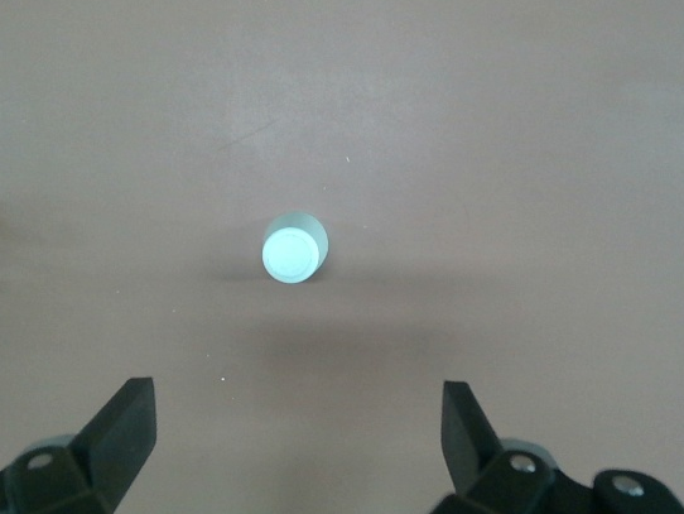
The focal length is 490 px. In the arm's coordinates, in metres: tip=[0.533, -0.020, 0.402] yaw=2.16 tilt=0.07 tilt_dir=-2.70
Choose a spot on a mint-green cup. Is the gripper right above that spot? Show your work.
Mint-green cup: pixel (293, 253)
Spot straight below the gripper: (319, 258)
Gap right in the image ≈ -0.025 m
Gap up in the image ≈ 0.007 m
Image right, in the arm's axes = (cos(yaw), sin(yaw)) = (cos(2.16), sin(2.16)) = (-0.556, 0.831)
Image up, in the arm's axes = (-sin(yaw), cos(yaw)) = (-0.831, -0.556)
Move = gap right * image right + gap up * image up = -0.025 * (-0.556, 0.831) + 0.007 * (-0.831, -0.556) = (0.008, -0.025) m
New position = tip + move = (0.533, -0.020) + (0.008, -0.025) = (0.541, -0.045) m
Length of the move = sqrt(0.008^2 + (-0.025)^2) = 0.026 m
Lined up (within 0.02 m)? 0.026 >= 0.02, so no
